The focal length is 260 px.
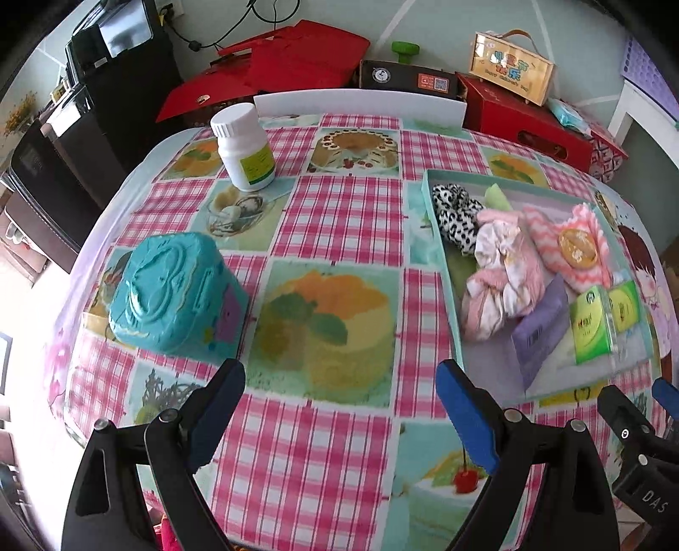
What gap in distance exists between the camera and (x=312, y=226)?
0.250 m

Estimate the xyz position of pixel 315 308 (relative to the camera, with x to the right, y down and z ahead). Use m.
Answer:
(-0.019, 0.014, 0.209)

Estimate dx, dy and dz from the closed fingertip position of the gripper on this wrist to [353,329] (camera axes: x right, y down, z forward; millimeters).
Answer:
(12, -5, 69)

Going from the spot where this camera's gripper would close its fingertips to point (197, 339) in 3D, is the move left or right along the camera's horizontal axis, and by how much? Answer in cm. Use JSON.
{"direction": "left", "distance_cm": 8.2}

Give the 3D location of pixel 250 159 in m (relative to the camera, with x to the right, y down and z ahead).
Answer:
(-0.094, -0.142, 0.242)

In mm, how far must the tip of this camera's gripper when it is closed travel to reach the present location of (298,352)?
72

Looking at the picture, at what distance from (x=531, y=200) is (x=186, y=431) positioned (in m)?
0.377

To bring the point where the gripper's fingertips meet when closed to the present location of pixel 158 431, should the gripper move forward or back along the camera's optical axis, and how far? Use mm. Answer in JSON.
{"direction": "back", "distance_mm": 73}

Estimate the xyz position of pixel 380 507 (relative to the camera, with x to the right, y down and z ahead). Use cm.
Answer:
(2.9, 14.8, 13.2)

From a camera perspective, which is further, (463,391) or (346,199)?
(346,199)

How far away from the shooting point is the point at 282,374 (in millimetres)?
188

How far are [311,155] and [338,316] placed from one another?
229 millimetres

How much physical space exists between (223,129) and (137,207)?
21.3 cm

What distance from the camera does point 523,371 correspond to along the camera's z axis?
147mm

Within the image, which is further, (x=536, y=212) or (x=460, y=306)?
(x=536, y=212)

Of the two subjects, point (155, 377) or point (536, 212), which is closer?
point (155, 377)

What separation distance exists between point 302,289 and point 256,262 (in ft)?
0.182

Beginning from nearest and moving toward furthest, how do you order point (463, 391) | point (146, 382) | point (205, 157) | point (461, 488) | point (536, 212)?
point (463, 391) < point (461, 488) < point (146, 382) < point (536, 212) < point (205, 157)

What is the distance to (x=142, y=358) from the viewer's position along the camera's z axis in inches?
7.76

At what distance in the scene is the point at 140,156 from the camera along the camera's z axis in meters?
0.476

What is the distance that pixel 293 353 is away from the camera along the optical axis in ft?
0.638

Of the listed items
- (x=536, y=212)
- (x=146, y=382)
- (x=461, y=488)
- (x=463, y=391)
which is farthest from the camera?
(x=536, y=212)

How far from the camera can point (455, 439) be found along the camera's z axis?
152 millimetres

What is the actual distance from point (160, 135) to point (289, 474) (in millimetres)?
797

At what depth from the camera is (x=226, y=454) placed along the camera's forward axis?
156 millimetres

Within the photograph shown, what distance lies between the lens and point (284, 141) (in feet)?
1.083

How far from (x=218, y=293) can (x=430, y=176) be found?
231 millimetres
